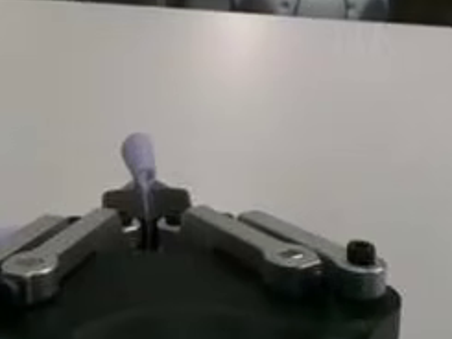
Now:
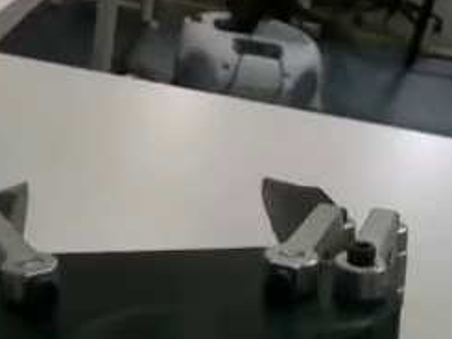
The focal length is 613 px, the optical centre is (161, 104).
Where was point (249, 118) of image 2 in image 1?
[336, 39]
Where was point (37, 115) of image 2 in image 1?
[92, 59]
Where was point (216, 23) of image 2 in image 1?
out of view
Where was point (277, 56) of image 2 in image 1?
out of view
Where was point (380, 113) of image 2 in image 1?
out of view
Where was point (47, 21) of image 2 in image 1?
out of view
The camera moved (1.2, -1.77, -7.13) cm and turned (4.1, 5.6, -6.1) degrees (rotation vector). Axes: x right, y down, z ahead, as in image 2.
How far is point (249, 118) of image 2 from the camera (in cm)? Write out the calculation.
In image 1: (336, 39)
Lens distortion: small
Without the rotation = (336, 39) rotated by (-4.1, -5.6, 6.1) degrees = (276, 99)
Parallax in x = 276 − 249 = 27 px
Pixels from centre = 276 − 161 = 115 px
Depth = (focal length × move right − pixels from centre × move ahead) ÷ parallax = (613 × 1.2 − 115 × (-7.13)) ÷ 27 = (735.6 − (-819.95)) ÷ 27 = 1555.55 ÷ 27 = 57.6 cm
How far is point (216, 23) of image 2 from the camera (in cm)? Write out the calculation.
In image 1: out of view, so can't triangulate
Depth by eye ≈ 244.1 cm
